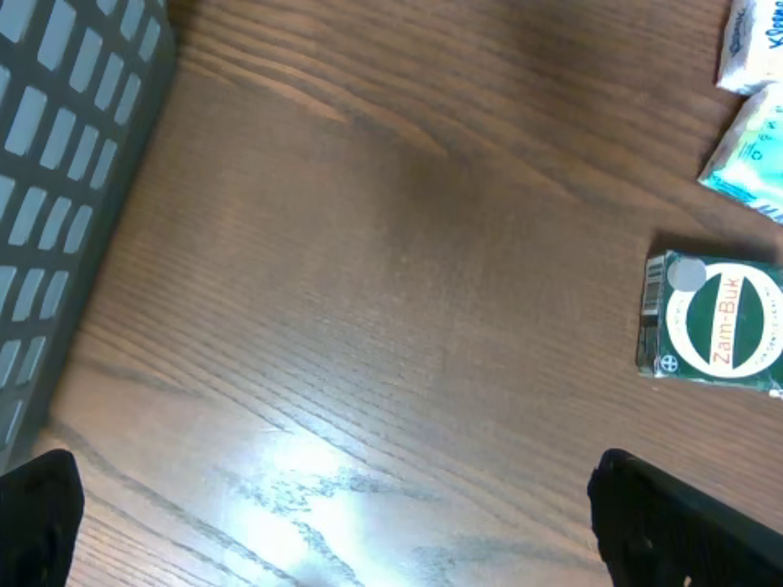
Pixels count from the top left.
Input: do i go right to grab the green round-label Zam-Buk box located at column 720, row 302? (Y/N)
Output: Y.
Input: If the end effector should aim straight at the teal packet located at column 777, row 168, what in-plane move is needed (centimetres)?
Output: 21.7 cm right and 1.6 cm up.
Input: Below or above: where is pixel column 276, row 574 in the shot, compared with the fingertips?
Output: Below.
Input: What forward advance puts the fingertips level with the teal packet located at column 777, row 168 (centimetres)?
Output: 18.4 cm.
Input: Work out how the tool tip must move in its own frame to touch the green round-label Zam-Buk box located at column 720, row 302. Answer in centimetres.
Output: 19.2 cm right, 4.4 cm down and 15.9 cm forward.
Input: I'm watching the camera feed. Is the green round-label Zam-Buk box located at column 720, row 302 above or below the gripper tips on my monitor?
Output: Above.
